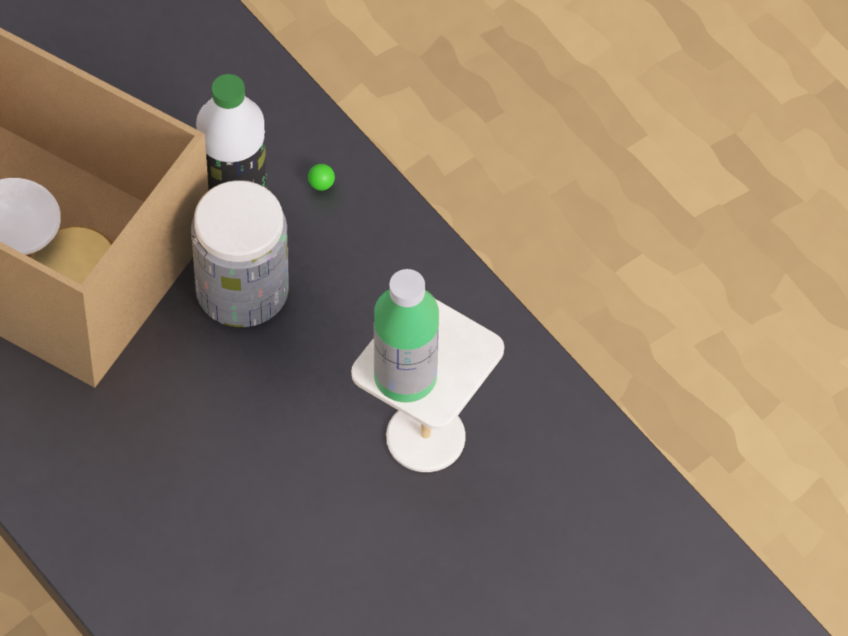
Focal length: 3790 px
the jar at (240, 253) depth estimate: 3.45 m
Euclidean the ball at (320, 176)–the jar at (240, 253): 0.20 m
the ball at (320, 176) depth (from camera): 3.62 m
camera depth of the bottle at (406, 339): 3.25 m
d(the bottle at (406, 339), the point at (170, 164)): 0.39 m
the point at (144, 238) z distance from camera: 3.45 m
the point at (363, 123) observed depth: 4.52 m
